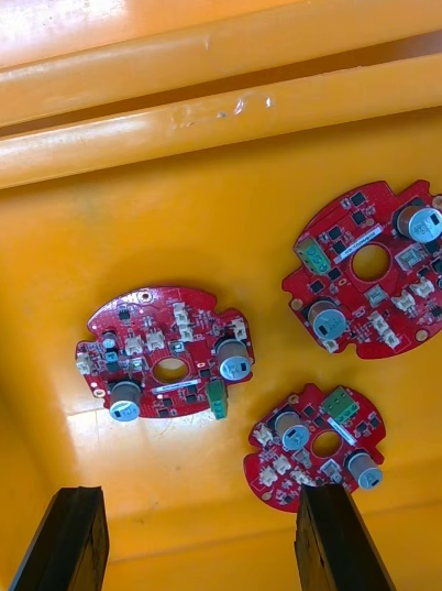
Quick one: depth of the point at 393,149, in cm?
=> It's about 20.5 cm away.
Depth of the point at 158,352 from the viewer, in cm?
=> It's 22.4 cm away.
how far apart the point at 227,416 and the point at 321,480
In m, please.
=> I get 0.076 m.
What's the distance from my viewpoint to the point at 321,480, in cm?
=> Around 27.4 cm.
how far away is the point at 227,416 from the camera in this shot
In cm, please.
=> It's roughly 25.8 cm from the lens.
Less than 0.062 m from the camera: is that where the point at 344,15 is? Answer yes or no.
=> No
